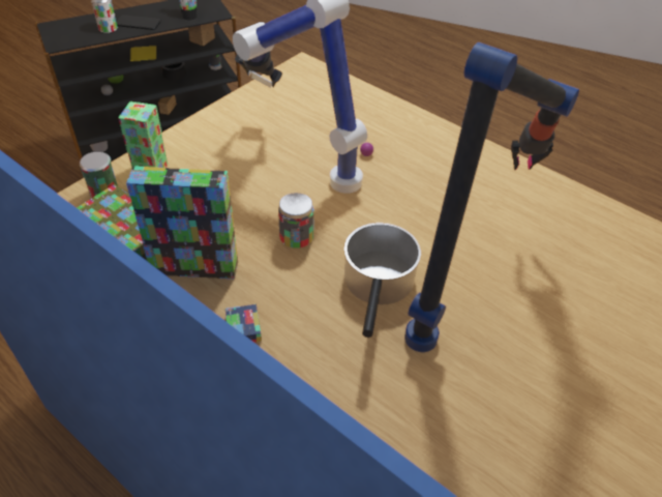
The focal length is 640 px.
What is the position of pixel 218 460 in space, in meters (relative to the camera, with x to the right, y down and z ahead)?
(-0.174, 0.327, 0.997)

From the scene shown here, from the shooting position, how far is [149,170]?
1.329 metres

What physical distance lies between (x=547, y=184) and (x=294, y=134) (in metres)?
0.732

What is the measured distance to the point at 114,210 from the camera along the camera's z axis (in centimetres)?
156.2

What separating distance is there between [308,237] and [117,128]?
1.432m

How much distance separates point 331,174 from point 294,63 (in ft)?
2.030

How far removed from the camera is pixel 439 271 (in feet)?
3.998

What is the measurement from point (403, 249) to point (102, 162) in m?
0.778

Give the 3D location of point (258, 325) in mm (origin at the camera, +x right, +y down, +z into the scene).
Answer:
(-156, 165, 1378)

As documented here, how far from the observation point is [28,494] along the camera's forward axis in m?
1.889

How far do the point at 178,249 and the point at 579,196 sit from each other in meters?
1.064

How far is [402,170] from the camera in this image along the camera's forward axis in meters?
1.788

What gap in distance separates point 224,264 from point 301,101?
0.742 metres

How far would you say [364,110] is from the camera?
198.0 cm

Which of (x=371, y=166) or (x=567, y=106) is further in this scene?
(x=371, y=166)

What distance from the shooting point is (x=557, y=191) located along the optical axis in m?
1.744

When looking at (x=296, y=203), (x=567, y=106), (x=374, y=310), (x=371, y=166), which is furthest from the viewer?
(x=371, y=166)

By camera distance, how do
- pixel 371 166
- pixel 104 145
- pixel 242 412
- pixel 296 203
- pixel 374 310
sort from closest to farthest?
pixel 242 412 → pixel 374 310 → pixel 296 203 → pixel 371 166 → pixel 104 145

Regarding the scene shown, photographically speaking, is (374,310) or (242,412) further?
(374,310)

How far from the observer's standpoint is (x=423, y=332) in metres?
1.345

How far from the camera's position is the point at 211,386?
0.812 meters

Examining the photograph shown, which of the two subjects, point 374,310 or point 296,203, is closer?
point 374,310

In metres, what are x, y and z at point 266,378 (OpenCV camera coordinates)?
(-0.068, 0.136, 0.673)
